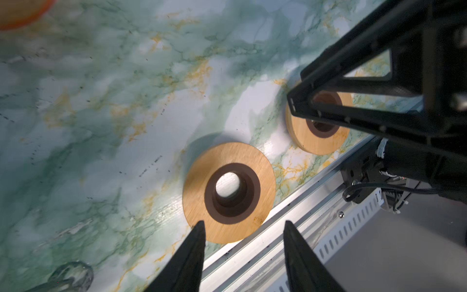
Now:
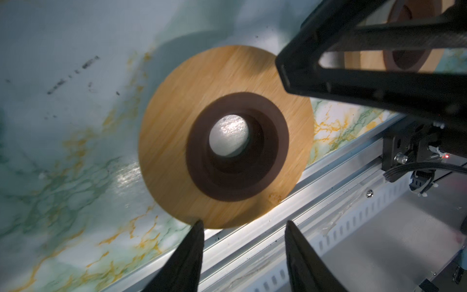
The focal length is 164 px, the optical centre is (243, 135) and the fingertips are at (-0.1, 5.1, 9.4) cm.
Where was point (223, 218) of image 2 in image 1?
[226, 236]
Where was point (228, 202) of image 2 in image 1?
[229, 225]
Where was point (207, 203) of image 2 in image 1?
[217, 226]
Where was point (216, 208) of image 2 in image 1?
[222, 229]
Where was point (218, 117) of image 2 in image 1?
[218, 177]
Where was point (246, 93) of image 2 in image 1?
[232, 163]
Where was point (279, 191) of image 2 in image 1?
[260, 215]
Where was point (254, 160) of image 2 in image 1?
[243, 198]
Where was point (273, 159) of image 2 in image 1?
[252, 196]
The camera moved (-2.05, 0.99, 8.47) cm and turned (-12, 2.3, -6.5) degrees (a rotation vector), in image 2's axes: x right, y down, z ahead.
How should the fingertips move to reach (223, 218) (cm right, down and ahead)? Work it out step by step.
Match in image 1: (226, 236)
Lens distortion: small, but non-square pixels can throw off triangulation
Estimated depth ≈ 9.8 cm
Right of the camera ≈ -1.2 cm
Down from the camera ≈ 4.7 cm
Offset = (right, down, depth) − fingertips = (-1.2, 4.7, 9.8) − (-0.1, 5.1, 9.4) = (-1.1, -0.4, 0.4) cm
Between the fingers? maybe
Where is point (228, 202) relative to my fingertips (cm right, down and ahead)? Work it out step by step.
Match in image 1: (229, 225)
Lens distortion: small, but non-square pixels can throw off triangulation
Estimated depth ≈ 9.7 cm
Right of the camera ≈ -0.9 cm
Down from the camera ≈ 3.7 cm
Offset = (right, down, depth) − fingertips = (-0.9, 3.7, 9.7) − (-0.1, 5.1, 9.4) = (-0.8, -1.4, 0.3) cm
Between the fingers? maybe
